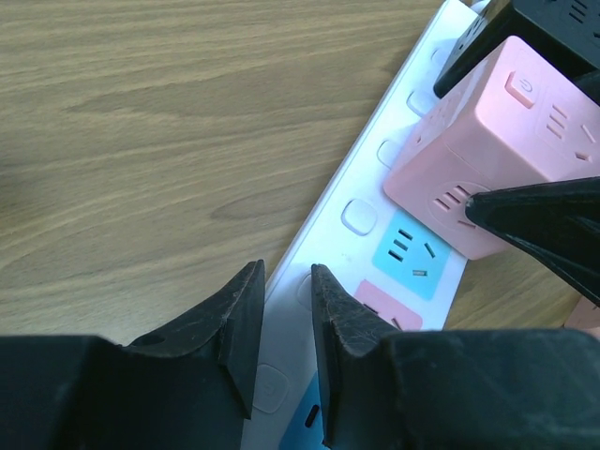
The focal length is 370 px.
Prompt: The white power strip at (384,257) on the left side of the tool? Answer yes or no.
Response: no

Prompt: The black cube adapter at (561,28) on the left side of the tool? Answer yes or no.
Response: no

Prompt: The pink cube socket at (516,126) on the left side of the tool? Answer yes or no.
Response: no

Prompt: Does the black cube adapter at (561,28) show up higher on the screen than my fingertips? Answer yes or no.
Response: yes

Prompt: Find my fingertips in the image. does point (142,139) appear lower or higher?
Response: higher

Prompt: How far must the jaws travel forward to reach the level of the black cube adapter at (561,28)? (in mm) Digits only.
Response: 86

